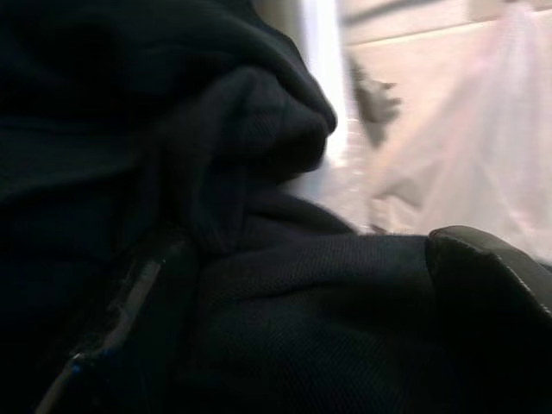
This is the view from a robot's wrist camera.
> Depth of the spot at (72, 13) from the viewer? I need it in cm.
7.7 cm
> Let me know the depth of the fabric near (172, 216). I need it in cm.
9.4 cm
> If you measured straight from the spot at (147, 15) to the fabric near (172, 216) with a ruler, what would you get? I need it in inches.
1.9 in
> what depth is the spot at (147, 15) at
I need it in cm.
8.1 cm
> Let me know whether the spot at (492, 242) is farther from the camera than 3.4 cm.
yes
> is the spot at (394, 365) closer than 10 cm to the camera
yes
